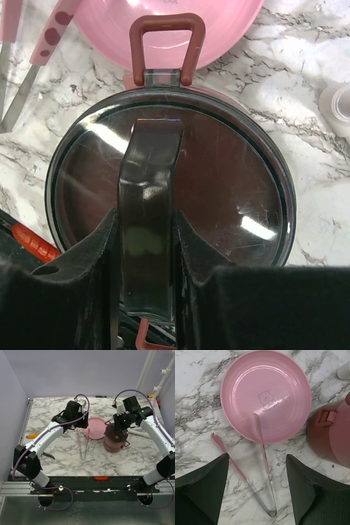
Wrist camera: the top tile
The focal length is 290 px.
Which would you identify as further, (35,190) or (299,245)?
(35,190)

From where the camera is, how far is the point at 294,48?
28.8cm

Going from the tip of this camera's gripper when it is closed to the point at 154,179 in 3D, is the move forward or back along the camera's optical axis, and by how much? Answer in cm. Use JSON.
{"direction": "back", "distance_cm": 3.2}

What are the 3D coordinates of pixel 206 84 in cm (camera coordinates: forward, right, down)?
(30.9, 3.4, -9.8)

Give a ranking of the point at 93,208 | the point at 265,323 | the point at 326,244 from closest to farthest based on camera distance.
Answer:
the point at 265,323, the point at 93,208, the point at 326,244

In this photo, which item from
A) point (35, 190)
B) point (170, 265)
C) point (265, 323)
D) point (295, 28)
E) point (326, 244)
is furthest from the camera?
point (35, 190)

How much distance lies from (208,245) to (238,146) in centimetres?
6.6

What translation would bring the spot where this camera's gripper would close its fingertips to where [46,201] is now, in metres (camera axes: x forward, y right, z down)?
(0.018, -0.064, -0.005)

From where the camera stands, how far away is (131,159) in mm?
122

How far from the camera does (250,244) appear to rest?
0.536 ft

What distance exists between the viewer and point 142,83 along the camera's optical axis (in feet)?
0.469

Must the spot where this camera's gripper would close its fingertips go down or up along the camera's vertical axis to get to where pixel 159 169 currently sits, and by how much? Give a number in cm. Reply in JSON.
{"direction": "up", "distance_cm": 2.3}

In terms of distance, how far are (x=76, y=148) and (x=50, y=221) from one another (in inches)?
2.00

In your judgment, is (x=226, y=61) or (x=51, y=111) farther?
(x=51, y=111)

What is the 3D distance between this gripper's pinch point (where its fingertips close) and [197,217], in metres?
0.028

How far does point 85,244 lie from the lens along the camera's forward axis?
94mm

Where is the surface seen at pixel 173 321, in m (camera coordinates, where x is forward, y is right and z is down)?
(0.137, -0.001, 0.071)

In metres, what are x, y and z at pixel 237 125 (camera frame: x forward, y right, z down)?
(0.140, 0.030, -0.024)

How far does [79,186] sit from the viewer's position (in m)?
0.165

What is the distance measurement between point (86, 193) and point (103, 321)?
3.82 inches

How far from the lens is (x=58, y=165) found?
0.157 metres

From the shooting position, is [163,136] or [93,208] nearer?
[163,136]

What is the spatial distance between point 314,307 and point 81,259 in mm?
65

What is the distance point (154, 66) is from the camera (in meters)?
0.297

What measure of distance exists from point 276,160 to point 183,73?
62 mm

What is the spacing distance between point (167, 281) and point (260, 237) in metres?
0.062

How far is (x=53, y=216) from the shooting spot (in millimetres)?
169
